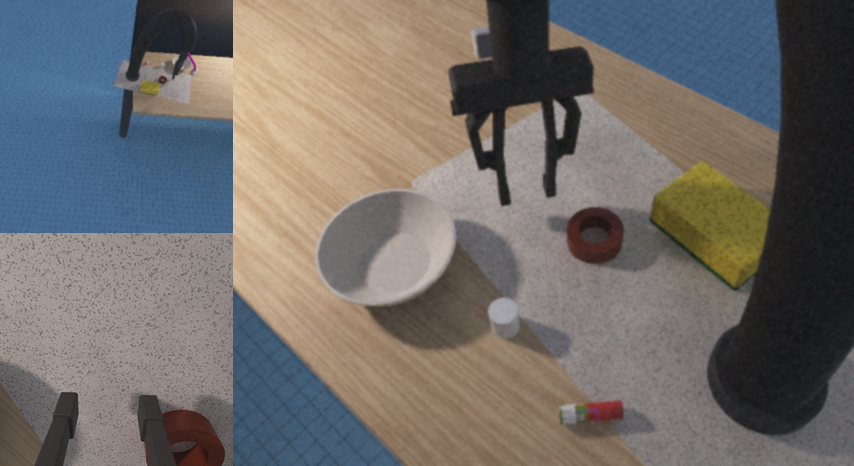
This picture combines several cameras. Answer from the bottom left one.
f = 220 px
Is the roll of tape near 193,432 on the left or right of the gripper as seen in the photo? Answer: The answer is right.
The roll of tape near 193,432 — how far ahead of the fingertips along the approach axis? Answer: I'd say 7 millimetres.
